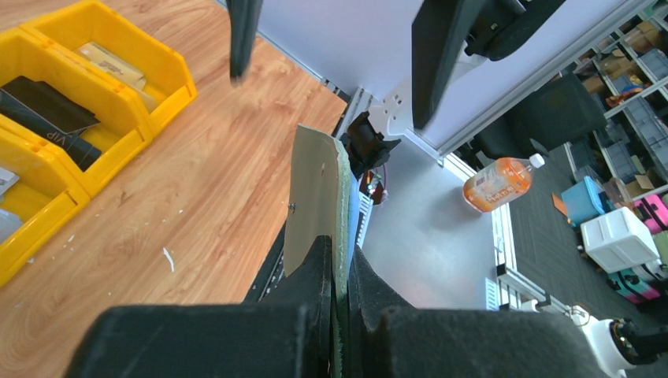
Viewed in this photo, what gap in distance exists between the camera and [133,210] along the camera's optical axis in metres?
0.433

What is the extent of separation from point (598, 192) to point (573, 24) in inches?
151.87

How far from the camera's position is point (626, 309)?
341.1 centimetres

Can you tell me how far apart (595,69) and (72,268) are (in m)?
6.302

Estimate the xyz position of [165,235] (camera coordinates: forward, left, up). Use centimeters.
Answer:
(44.2, 22.7, -5.5)

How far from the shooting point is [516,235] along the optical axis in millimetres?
2836

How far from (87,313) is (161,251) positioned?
9.9cm

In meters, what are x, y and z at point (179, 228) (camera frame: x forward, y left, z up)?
(0.456, 0.215, -0.049)

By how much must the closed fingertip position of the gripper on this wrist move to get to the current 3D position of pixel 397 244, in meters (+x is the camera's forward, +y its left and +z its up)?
(0.529, -0.115, -0.085)

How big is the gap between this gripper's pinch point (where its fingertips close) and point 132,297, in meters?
0.352

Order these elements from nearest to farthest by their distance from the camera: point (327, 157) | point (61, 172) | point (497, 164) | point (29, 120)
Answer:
point (327, 157), point (61, 172), point (29, 120), point (497, 164)

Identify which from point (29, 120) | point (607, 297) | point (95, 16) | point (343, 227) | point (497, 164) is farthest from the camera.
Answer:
point (607, 297)

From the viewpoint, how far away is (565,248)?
10.844ft

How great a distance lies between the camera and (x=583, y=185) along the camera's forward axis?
3.694m

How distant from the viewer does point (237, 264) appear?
0.476 metres

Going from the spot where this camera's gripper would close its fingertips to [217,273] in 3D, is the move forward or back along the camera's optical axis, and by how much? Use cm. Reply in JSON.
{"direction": "forward", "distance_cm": 30.6}

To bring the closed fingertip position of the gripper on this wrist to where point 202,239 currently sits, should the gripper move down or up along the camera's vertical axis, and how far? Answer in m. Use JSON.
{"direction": "down", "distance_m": 0.045}

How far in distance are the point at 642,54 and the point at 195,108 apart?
5964 millimetres

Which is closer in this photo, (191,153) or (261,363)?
(261,363)

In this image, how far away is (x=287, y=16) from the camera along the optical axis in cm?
83.1

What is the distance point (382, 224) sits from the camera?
68.2 centimetres

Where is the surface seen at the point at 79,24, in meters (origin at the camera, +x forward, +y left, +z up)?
(0.482, 0.373, 0.241)

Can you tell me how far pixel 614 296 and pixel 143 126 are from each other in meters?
4.390

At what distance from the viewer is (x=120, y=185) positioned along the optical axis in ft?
1.437

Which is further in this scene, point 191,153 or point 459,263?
point 459,263

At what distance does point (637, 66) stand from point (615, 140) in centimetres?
115.2

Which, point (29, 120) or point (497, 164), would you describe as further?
point (497, 164)
